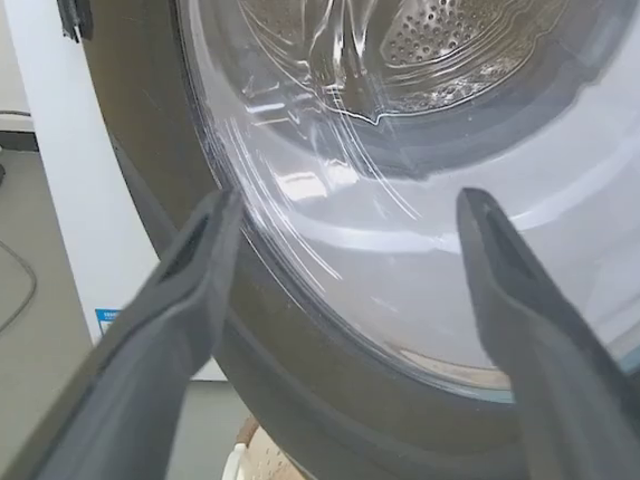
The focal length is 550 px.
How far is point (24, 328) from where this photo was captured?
0.751 metres

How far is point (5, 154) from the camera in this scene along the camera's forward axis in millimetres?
1072

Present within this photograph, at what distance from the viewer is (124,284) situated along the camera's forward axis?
1.825 feet

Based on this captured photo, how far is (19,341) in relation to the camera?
2.407ft

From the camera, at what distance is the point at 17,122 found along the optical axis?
1.044 metres

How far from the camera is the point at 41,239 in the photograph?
88.8 cm

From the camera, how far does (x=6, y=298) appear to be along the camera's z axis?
79.1 centimetres

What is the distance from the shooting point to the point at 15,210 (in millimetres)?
949

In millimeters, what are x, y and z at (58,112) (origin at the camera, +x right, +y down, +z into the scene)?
(-208, -102, 436)

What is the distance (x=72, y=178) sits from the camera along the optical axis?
477mm

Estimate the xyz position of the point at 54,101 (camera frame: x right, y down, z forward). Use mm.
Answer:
(-209, -109, 430)
